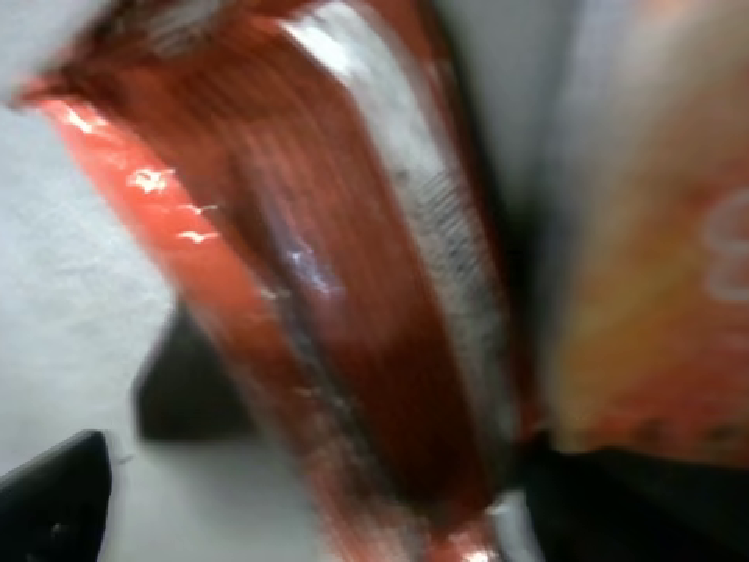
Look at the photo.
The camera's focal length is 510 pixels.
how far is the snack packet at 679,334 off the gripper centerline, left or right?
5.0 cm right.
